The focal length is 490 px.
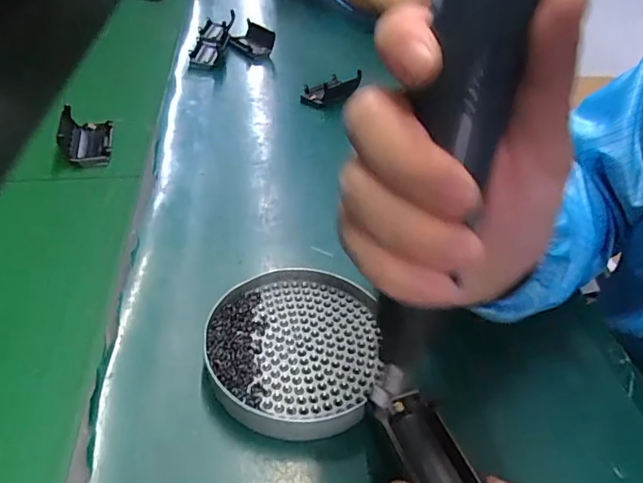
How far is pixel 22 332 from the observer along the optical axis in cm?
31.7

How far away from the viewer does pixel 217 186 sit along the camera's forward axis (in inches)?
17.85

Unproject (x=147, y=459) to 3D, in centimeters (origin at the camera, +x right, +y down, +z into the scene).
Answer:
(-9.0, 11.3, 25.4)

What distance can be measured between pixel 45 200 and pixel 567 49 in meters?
0.424

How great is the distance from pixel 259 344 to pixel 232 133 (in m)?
0.293

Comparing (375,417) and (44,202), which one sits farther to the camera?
(44,202)

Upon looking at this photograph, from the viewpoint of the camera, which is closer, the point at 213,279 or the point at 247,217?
the point at 213,279

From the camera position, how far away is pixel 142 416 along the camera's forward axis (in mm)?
270

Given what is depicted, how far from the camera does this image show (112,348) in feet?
0.990

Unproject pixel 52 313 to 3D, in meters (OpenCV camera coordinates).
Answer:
(-0.181, 0.048, 0.331)

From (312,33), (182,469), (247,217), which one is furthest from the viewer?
(312,33)

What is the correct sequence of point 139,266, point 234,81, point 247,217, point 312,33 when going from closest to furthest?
point 139,266 < point 247,217 < point 234,81 < point 312,33

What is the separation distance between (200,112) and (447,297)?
0.446 metres

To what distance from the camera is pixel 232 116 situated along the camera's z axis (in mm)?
553

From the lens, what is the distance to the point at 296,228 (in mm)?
411

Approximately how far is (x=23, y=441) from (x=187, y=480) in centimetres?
9.3

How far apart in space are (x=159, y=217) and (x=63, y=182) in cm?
12.5

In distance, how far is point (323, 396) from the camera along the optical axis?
279mm

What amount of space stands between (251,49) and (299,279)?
466 millimetres

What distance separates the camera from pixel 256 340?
30.4 centimetres

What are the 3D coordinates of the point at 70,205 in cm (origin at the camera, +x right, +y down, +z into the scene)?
(-21.9, -3.1, 42.7)

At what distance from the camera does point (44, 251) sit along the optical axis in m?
0.375
